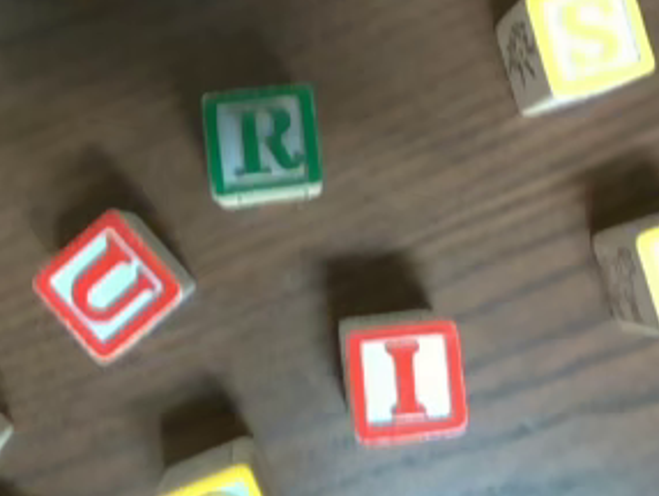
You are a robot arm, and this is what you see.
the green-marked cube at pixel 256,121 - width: 29 mm
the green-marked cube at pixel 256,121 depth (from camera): 201 mm
